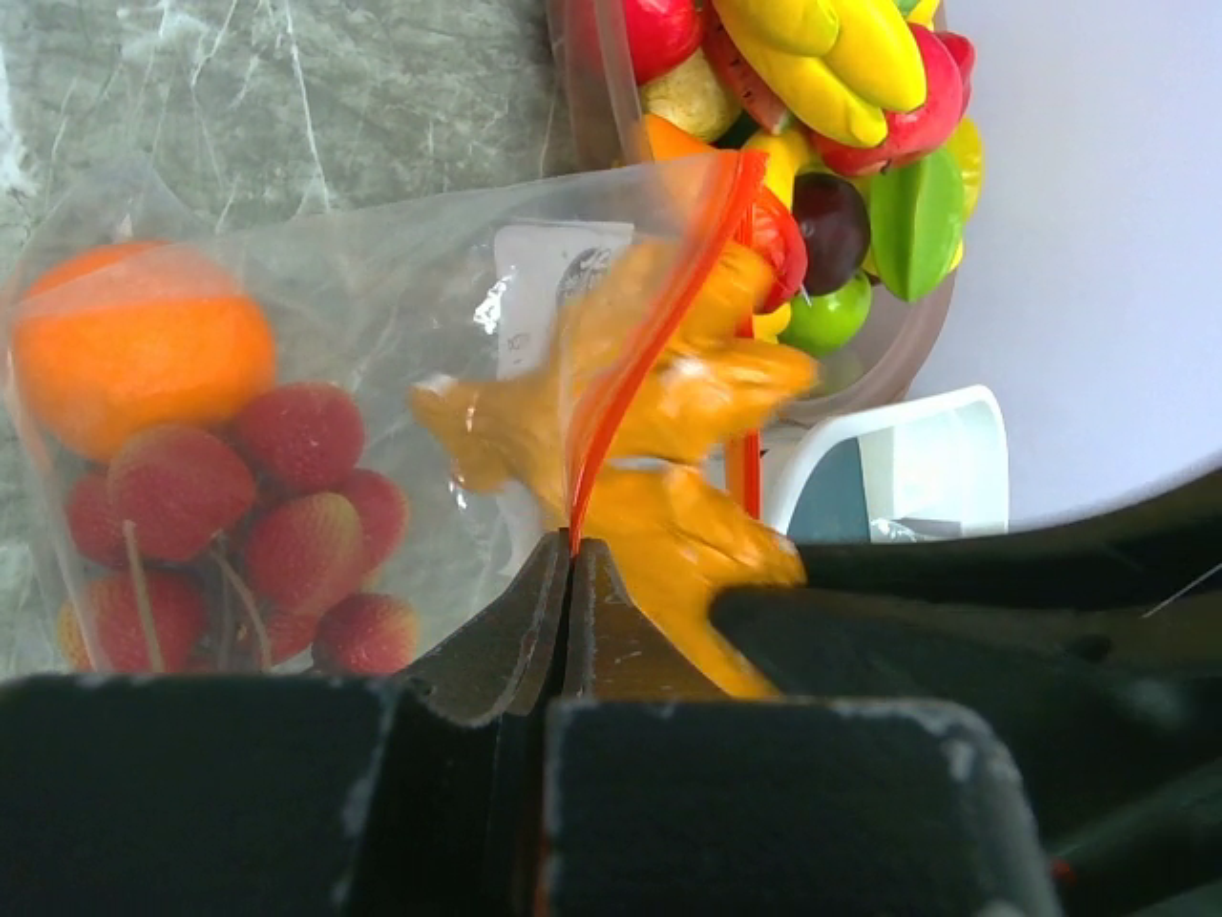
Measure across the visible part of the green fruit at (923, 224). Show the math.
Real size ≈ 5.9 cm
Edge pixels: (871, 224), (963, 224)
Size in pixels = 963 − 871 = 92 px
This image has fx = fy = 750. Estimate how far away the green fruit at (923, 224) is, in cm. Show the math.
Distance = focal length × real size / size in pixels = 750 × 5.9 / 92 = 48.1 cm
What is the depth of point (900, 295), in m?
0.479
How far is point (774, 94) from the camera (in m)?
0.396
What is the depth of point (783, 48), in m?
0.356
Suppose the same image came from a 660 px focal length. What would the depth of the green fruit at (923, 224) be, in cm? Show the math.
Distance = focal length × real size / size in pixels = 660 × 5.9 / 92 = 42.3 cm
